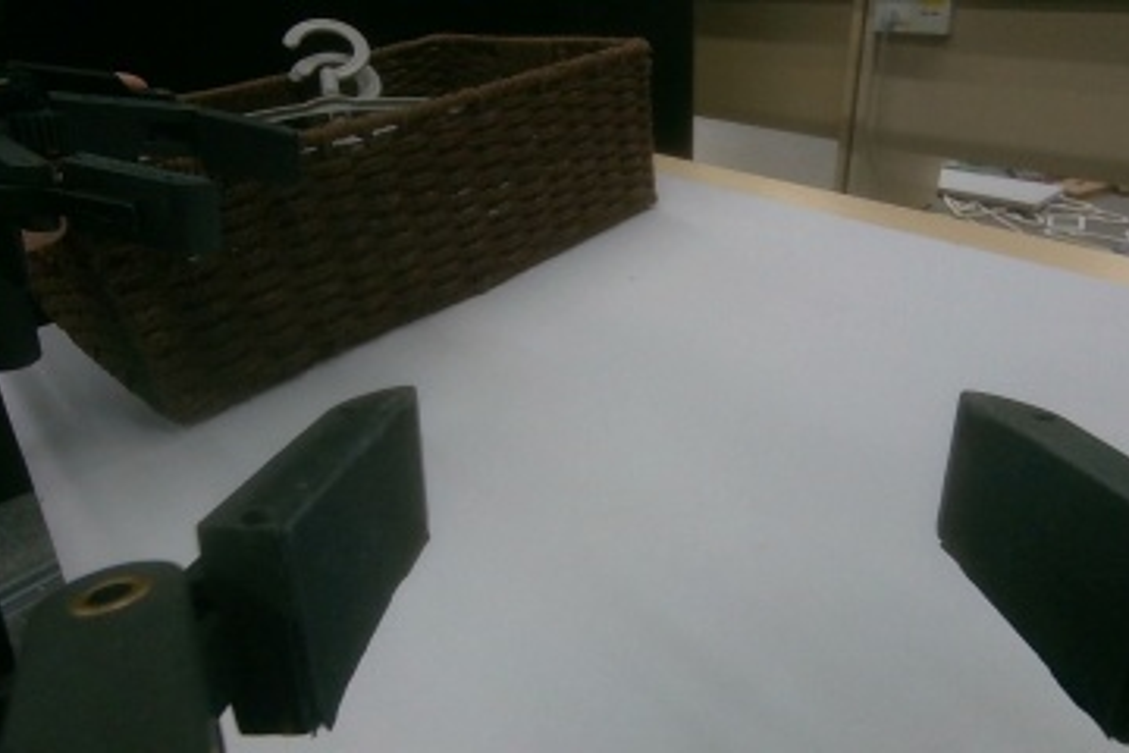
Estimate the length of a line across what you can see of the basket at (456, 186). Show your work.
Physical size ≈ 40.5 cm
Edges: (79, 345), (646, 62)
Apparent size = √((646 - 79)² + (345 - 62)²) = 634 px
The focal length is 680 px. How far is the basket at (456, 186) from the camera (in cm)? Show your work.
Distance = focal length × physical size / apparent size = 680 × 40.5 / 634 = 43.4 cm
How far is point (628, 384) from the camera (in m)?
0.349
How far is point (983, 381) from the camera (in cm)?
33.0
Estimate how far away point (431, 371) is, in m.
0.372
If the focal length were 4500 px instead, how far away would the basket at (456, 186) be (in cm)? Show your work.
Distance = focal length × physical size / apparent size = 4500 × 40.5 / 634 = 287.5 cm
